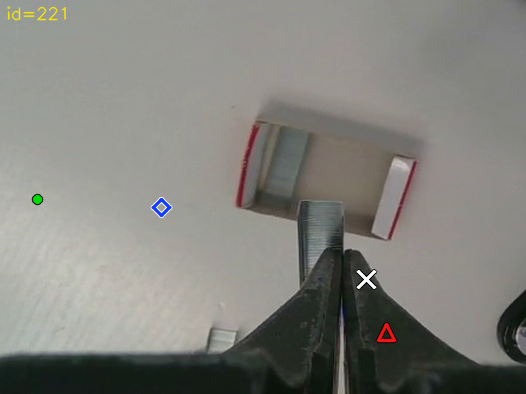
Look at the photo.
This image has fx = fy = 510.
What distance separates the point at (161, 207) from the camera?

Approximately 8.9 inches.

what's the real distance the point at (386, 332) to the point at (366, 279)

Somewhere around 1.1 inches.

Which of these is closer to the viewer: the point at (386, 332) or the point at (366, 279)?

That's the point at (386, 332).

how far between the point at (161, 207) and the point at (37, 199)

That's roughly 2.0 inches.

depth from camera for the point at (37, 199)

Somewhere near 9.0 inches.

